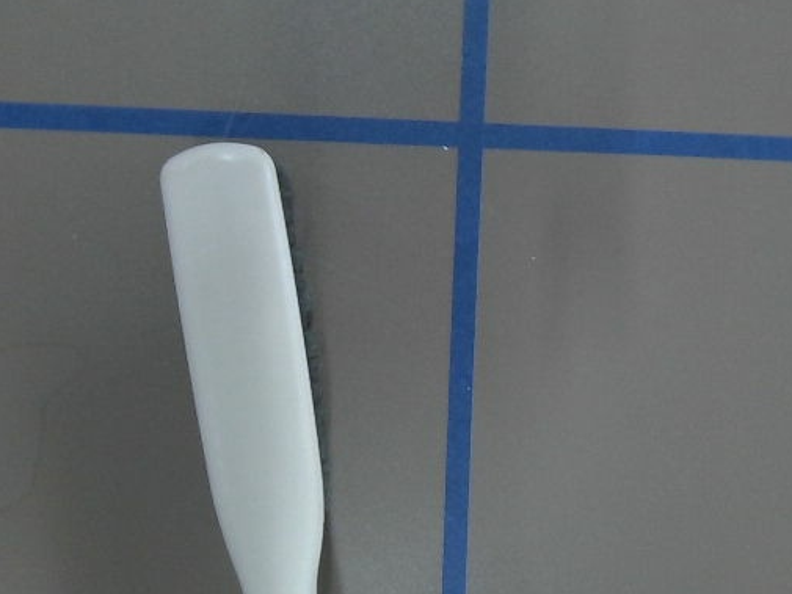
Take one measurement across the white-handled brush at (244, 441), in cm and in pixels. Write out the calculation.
Physical size ≈ 4.3 cm
Edges: (202, 448), (315, 430)
Size in the image = √((315 − 202)² + (448 − 430)²) = 114 px
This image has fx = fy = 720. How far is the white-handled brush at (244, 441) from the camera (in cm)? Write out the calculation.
Distance from the camera = focal length × physical size / size in the image = 720 × 4.3 / 114 = 27.2 cm
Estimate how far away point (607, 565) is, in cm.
31.3
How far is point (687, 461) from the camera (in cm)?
31.2
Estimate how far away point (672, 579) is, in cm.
31.5
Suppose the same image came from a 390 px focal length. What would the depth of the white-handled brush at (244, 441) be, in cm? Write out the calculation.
Distance from the camera = focal length × physical size / size in the image = 390 × 4.3 / 114 = 14.7 cm
